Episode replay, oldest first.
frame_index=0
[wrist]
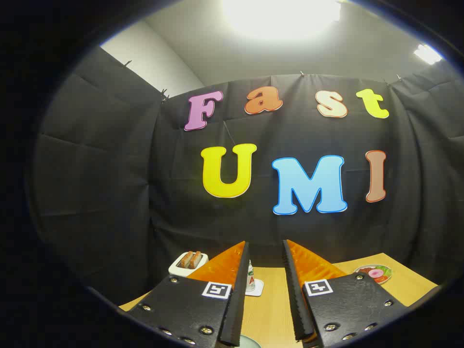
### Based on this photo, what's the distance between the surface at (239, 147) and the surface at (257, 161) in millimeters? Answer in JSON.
{"value_mm": 133}

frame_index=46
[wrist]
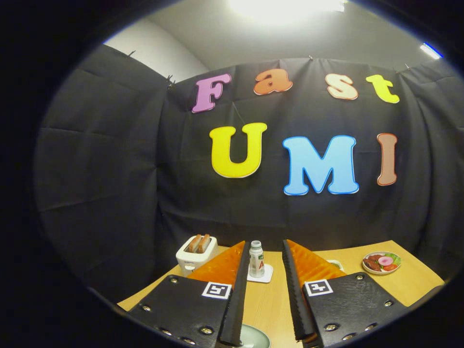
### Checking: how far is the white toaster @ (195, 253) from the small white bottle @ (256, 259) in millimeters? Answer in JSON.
{"value_mm": 221}

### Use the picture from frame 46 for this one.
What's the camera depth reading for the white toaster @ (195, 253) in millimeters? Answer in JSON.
{"value_mm": 491}

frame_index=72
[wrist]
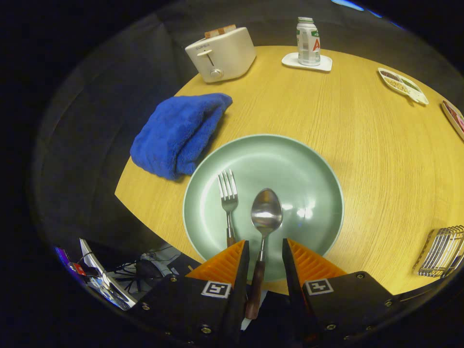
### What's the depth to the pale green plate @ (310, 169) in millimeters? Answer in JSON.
{"value_mm": 179}

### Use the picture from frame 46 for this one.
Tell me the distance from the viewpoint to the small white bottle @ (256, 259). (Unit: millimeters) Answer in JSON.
{"value_mm": 496}

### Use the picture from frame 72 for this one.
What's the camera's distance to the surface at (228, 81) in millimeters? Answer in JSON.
{"value_mm": 351}

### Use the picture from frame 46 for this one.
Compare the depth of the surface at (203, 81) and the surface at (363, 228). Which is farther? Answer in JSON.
{"value": "surface at (203, 81)"}

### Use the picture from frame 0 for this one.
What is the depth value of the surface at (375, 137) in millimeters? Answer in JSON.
{"value_mm": 610}

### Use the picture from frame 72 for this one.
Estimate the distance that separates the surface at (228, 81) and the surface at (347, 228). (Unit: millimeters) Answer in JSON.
{"value_mm": 442}

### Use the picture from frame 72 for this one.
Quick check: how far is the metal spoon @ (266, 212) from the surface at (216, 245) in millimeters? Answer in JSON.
{"value_mm": 85}

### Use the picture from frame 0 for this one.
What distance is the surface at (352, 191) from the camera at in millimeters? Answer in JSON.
{"value_mm": 624}

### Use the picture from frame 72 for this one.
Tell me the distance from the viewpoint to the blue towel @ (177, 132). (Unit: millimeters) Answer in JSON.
{"value_mm": 218}

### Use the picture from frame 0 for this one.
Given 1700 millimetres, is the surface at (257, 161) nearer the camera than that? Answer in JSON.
{"value": true}

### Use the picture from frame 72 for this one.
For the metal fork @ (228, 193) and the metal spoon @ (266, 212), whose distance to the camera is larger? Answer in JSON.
{"value": "metal fork"}

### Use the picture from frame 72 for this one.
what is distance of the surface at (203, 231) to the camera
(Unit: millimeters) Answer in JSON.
{"value_mm": 202}

